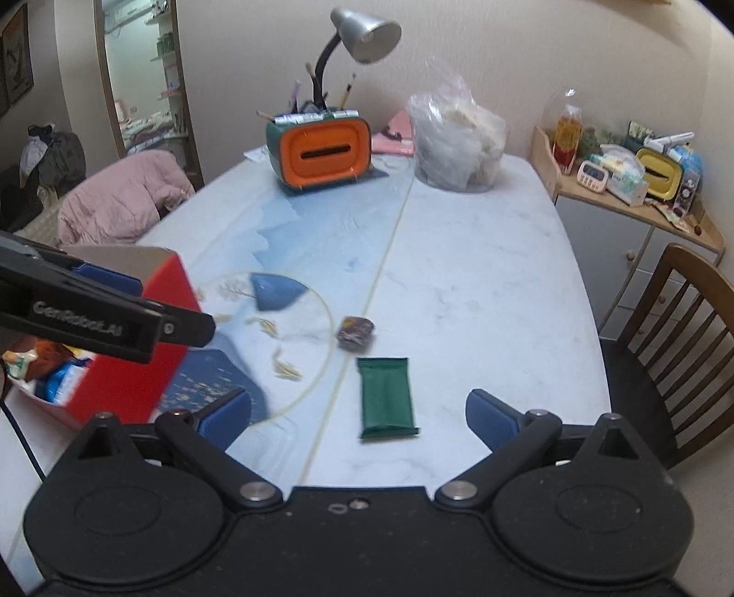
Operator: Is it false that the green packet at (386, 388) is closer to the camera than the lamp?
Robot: No.
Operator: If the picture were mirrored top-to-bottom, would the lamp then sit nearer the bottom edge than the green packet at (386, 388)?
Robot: Yes.
